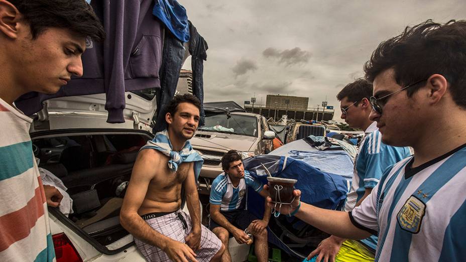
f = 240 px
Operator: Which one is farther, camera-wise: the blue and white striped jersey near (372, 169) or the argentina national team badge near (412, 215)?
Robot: The blue and white striped jersey
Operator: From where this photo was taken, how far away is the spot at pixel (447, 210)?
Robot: 55.1 cm
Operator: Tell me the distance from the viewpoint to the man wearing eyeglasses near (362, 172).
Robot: 118.9 cm
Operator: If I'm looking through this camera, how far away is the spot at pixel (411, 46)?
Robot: 69.3 cm
